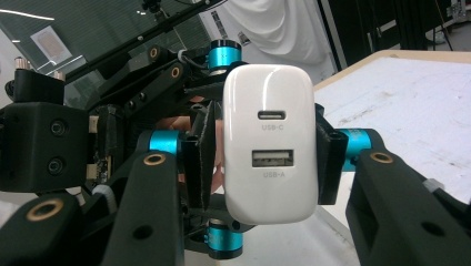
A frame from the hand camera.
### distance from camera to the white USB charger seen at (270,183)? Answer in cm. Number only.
8.2

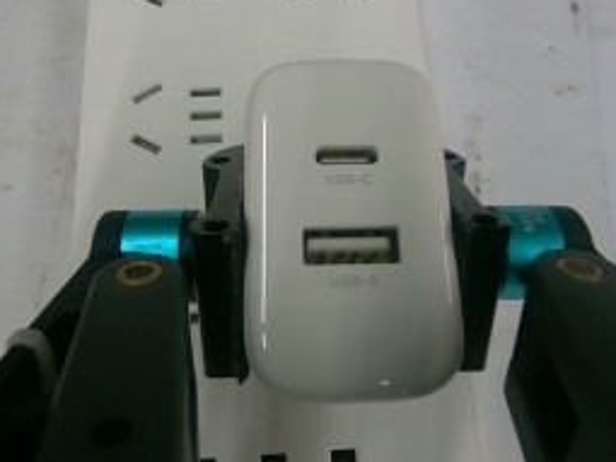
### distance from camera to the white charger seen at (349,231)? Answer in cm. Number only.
8.4

